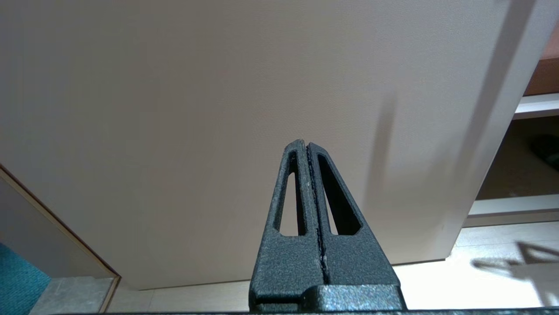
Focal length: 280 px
> I need to know which is nearer the camera, the surface at (262, 169) or the surface at (403, 77).
surface at (403, 77)
> Straight-line distance, the surface at (262, 169) to the surface at (81, 81)? Answer in cm.
33.1
> camera to the surface at (446, 242) distance pls
Answer in cm.
75.1
> Estimate the distance from the camera to the surface at (462, 48). Answer in cm.
41.9
